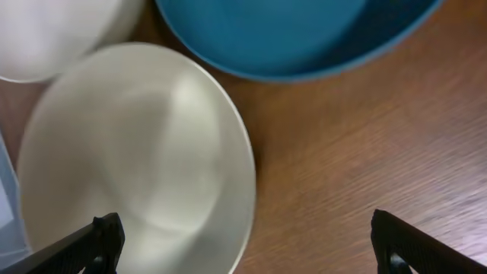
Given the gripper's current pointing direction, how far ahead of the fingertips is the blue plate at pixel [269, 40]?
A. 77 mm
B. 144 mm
B. 144 mm
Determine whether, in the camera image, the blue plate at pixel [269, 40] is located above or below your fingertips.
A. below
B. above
B. above
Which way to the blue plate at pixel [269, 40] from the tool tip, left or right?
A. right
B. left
A. right
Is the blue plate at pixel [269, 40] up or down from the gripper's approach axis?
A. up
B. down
A. up
